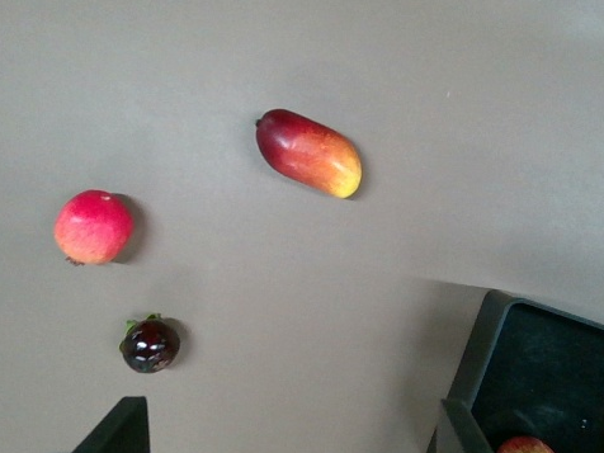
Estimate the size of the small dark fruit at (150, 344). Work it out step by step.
True size ≈ 5.9 cm
Opposite edges: (129, 366), (169, 326)
Size in pixels = √((169 − 129)² + (366 − 326)²) = 57 px
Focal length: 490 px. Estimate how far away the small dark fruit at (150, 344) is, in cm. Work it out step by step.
Depth = focal length × true size ÷ size in pixels = 490 × 5.9 ÷ 57 = 50.7 cm
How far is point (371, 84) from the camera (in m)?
0.53
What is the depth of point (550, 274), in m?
0.54
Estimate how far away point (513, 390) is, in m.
0.55
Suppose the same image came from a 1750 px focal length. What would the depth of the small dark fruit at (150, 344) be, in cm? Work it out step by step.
Depth = focal length × true size ÷ size in pixels = 1750 × 5.9 ÷ 57 = 181.1 cm
